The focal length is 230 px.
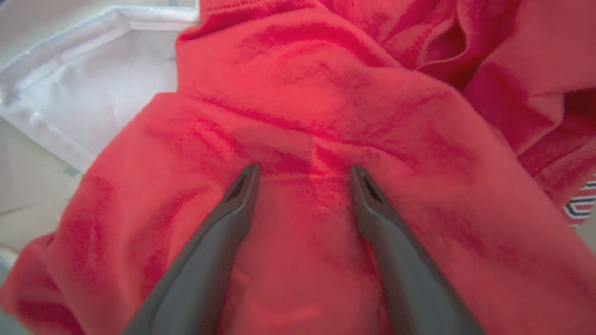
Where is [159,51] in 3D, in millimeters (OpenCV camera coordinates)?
(-66, -51, 105)

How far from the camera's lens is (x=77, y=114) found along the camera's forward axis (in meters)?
0.090

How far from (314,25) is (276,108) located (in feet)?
0.128

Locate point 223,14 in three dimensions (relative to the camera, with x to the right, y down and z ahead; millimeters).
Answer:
(-32, -61, 93)

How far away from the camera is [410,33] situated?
98 mm

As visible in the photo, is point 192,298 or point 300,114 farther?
point 300,114

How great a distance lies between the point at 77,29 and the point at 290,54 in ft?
0.272

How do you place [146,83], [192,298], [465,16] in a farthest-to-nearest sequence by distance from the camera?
[146,83], [465,16], [192,298]

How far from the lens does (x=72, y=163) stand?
3.80 inches

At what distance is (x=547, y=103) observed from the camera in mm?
72

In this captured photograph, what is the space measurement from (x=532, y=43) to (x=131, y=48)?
0.151 meters

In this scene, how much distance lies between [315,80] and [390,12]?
4.6 centimetres

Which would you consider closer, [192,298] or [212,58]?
[192,298]

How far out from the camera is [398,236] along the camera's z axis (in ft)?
0.230

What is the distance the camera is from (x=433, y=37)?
0.092m

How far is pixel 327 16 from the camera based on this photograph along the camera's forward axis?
0.320ft

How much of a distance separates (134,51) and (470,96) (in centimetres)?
14.5

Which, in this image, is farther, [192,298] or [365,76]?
[365,76]

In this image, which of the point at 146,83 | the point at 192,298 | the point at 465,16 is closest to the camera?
the point at 192,298

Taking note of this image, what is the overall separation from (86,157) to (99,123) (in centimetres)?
1.8

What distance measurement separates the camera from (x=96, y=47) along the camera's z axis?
0.288 feet

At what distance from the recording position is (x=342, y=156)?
4.06 inches

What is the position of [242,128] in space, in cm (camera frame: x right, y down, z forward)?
(-2.5, -1.4, 10.1)
